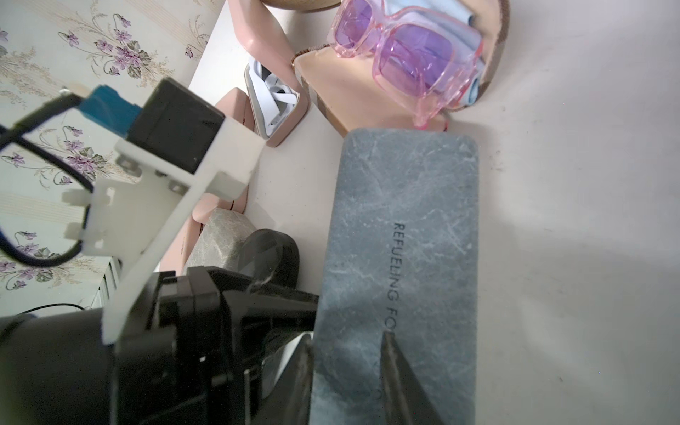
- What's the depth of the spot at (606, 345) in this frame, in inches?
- 3.5 in
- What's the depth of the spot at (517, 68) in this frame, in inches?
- 4.9 in
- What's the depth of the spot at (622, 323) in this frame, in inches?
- 3.5 in
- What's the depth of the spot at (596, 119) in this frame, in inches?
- 4.1 in
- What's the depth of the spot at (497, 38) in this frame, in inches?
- 4.8 in
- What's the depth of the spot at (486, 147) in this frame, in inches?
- 4.9 in
